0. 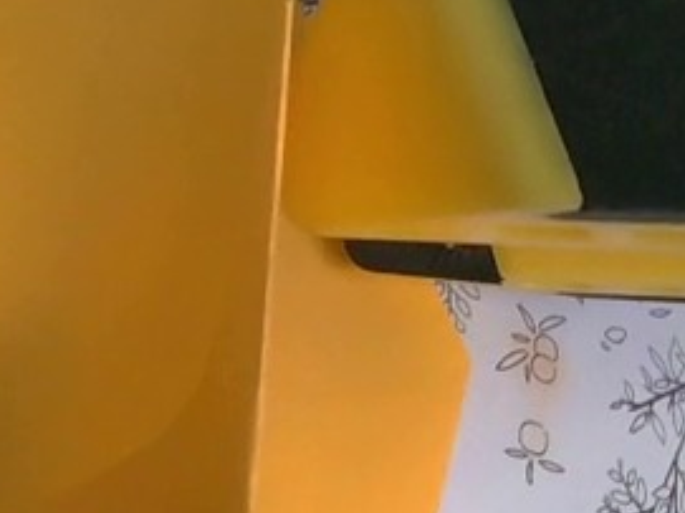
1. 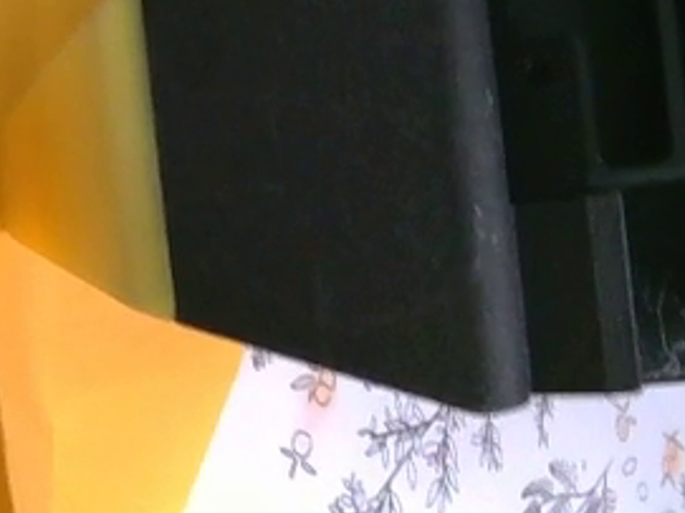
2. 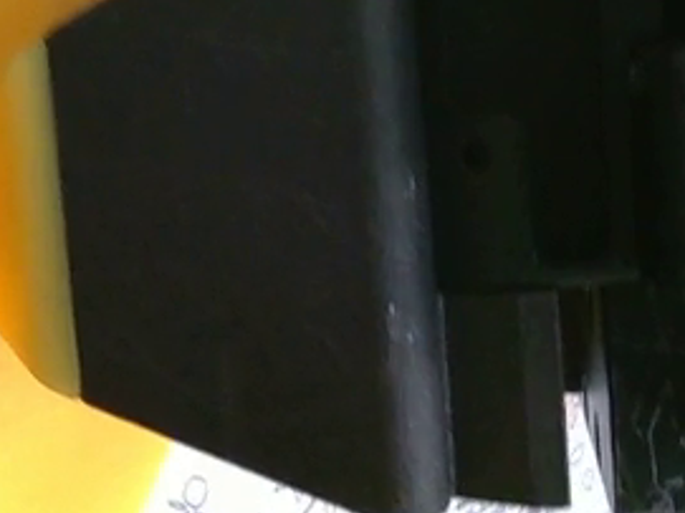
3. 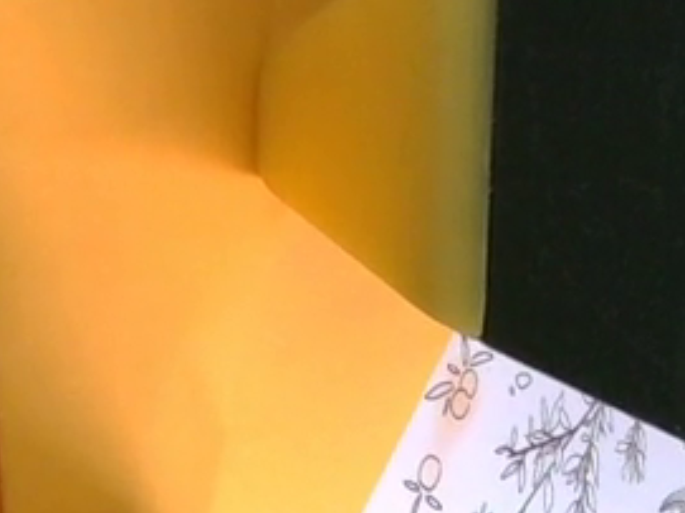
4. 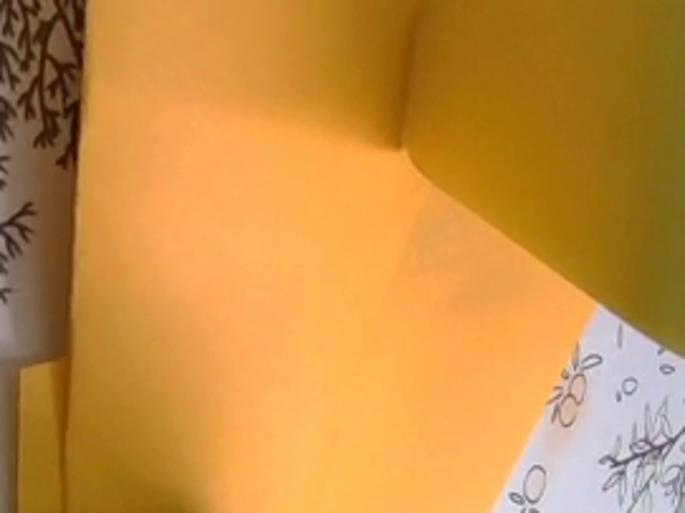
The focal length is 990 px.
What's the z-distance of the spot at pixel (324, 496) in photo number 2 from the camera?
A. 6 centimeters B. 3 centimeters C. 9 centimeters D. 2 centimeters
C
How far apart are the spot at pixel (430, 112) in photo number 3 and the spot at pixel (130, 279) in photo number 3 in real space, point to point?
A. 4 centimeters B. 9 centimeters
A
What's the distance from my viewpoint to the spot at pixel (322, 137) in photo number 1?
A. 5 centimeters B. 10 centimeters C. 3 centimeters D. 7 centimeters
B
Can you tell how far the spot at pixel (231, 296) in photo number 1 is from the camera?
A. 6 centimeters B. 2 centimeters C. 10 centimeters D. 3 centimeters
C
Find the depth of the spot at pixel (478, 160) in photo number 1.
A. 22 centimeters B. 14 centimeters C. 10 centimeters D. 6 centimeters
C
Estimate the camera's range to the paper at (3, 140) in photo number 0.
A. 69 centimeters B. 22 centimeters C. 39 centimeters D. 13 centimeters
D
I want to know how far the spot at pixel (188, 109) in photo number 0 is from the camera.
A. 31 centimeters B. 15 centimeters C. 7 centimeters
B
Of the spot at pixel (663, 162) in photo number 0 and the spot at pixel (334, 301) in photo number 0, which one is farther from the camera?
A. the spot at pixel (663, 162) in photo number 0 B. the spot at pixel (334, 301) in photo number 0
B
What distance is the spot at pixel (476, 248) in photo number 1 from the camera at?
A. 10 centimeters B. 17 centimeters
A
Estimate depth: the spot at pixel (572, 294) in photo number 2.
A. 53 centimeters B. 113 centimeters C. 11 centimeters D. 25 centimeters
C
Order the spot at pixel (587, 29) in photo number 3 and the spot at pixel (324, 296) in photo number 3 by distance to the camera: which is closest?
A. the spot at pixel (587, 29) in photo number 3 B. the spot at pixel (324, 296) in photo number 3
A
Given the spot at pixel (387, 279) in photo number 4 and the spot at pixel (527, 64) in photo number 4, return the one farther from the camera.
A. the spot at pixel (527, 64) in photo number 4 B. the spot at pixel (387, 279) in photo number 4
B
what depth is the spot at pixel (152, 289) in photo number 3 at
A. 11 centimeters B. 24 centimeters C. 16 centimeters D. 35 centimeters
A
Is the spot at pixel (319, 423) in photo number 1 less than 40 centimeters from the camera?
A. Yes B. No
A
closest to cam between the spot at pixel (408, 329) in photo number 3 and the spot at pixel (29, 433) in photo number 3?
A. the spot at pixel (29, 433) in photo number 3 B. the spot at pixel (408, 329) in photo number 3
A
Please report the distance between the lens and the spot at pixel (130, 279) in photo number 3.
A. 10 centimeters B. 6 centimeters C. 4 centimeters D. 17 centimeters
A
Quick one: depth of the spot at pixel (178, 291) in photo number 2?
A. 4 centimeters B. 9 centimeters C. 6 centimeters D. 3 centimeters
B
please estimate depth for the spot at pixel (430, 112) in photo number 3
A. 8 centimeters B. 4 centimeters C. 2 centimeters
A
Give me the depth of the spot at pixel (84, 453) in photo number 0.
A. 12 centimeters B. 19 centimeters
A
